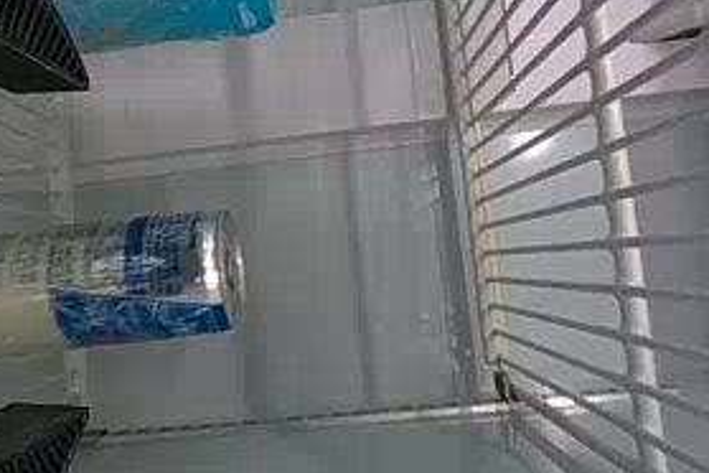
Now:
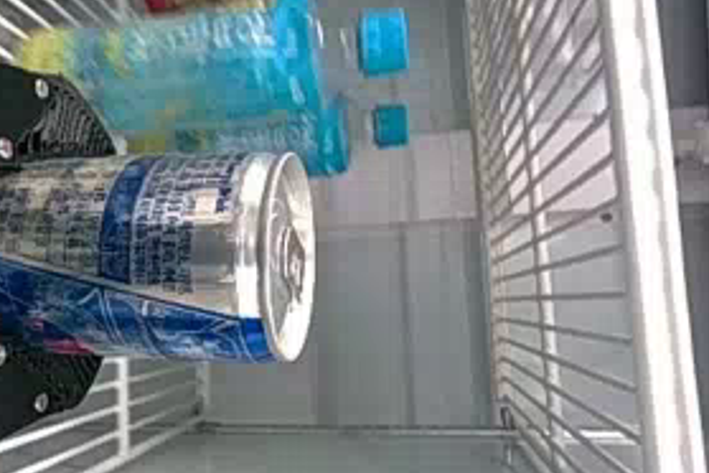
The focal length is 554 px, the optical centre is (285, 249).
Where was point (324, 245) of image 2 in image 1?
[241, 168]
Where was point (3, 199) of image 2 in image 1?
moved
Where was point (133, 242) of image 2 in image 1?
moved
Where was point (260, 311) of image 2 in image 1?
moved
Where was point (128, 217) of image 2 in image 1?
moved
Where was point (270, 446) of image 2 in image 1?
[180, 460]
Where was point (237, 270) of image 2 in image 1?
moved
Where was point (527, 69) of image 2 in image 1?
out of view
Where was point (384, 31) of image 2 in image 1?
out of view
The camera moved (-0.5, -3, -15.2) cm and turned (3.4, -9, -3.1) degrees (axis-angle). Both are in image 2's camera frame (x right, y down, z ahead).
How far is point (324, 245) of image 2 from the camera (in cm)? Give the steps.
In image 1: (241, 168)
Lens distortion: small
Corrected for the turn = (241, 168) rotated by (-3.4, 9, 3.1) degrees = (332, 201)
Parallax in y = 201 − 245 = -44 px
Pixels from centre = 201 − 249 = -48 px
Depth = (focal length × move down − pixels from centre × move ahead) / parallax = (554 × (-3) − (-48) × (-15.2)) / (-44) = (-1662 − 729.6) / (-44) = -2391.6 / (-44) = 54.4 cm
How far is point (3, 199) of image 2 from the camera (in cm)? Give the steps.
In image 1: it moved, so can't triangulate
Depth ≈ 13.3 cm
